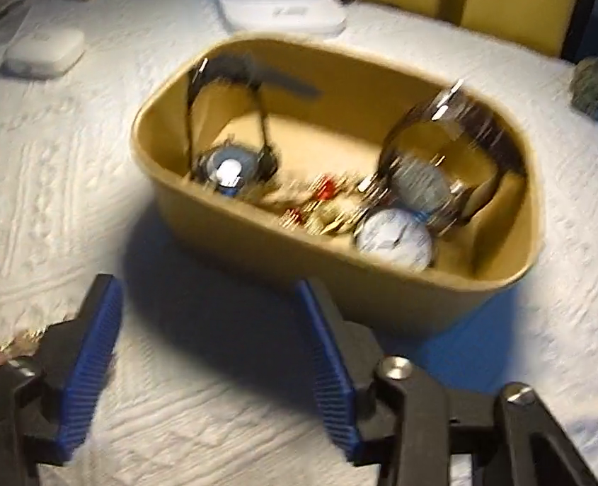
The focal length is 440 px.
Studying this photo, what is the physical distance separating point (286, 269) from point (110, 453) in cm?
9.5

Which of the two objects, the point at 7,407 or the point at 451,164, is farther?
the point at 451,164

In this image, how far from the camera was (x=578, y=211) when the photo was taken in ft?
0.753

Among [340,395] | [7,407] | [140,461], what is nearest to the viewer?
[7,407]

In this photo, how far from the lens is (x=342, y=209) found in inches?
8.08

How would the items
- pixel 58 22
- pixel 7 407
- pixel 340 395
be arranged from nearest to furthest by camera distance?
pixel 7 407 → pixel 340 395 → pixel 58 22

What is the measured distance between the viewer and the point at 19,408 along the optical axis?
0.207 ft

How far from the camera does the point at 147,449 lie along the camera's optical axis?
139 mm

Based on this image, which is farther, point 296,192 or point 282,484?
point 296,192

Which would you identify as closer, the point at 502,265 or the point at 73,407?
the point at 73,407

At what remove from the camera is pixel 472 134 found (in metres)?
0.157

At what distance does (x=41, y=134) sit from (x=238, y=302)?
0.161m

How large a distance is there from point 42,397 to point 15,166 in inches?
7.49

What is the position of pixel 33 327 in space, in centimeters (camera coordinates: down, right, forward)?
(4.0, -10.9, 15.6)

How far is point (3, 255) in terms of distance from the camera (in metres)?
0.172

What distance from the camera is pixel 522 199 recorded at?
0.540ft

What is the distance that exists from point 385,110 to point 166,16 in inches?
8.73

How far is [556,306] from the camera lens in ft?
0.623

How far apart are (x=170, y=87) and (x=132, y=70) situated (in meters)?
0.121

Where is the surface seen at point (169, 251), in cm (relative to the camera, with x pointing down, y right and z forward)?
(0.4, -5.8, 18.9)

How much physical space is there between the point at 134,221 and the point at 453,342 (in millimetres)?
156

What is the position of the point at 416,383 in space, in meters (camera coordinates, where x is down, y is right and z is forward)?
(0.028, 0.024, 0.081)

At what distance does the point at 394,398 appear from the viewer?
0.265 ft
